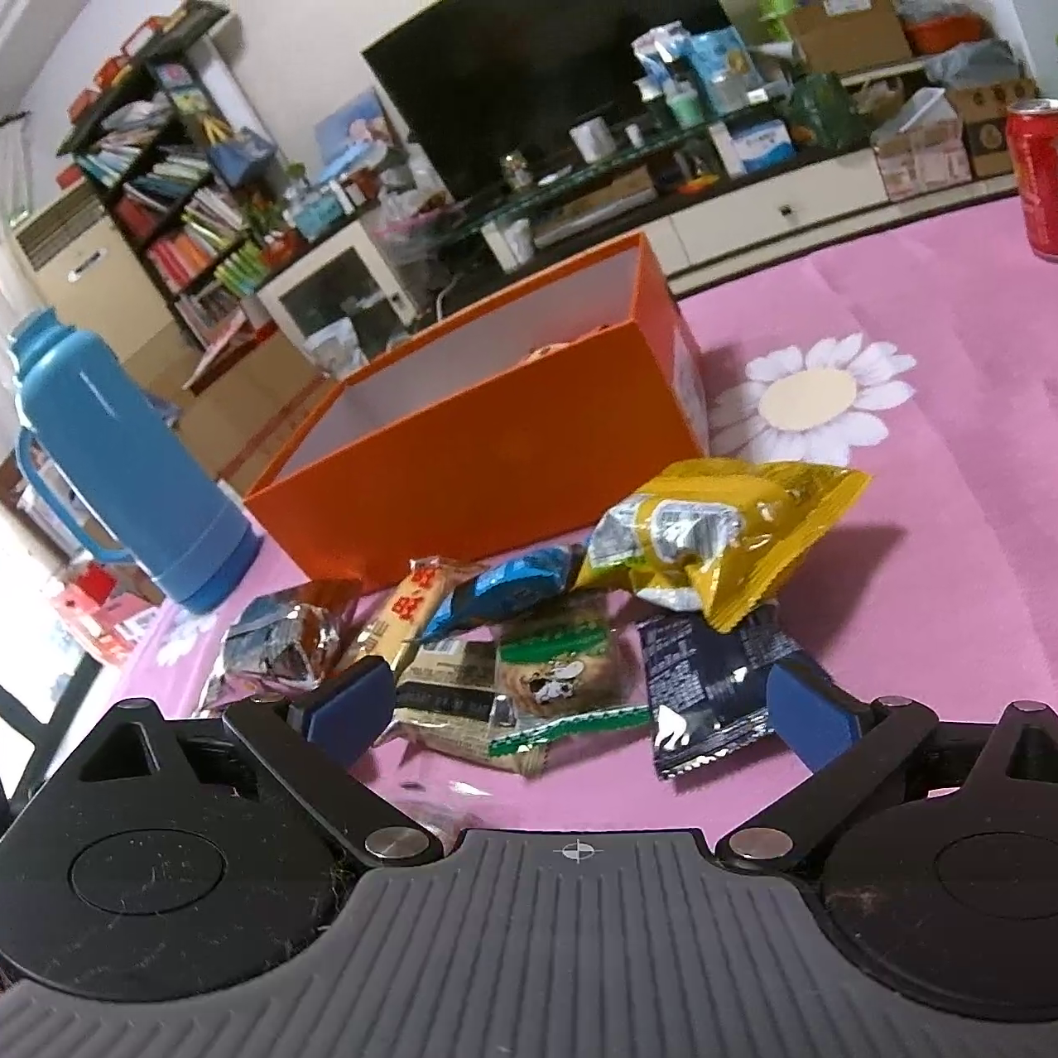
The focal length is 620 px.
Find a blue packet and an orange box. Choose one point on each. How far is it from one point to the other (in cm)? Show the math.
Blue packet: at (524, 580), depth ≈ 25.4 cm
Orange box: at (464, 446), depth ≈ 31.7 cm
Offset in the image plane ≈ 7.4 cm
Depth offset = 31.7 - 25.4 = 6.3 cm
Distance = √(offset in the image plane² + depth offset²) = √(7.4² + 6.3²) = 9.7 cm
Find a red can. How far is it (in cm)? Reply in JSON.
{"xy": [1049, 143], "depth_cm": 26.2}
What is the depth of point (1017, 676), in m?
0.166
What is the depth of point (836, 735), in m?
0.095
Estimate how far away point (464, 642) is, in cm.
29.2
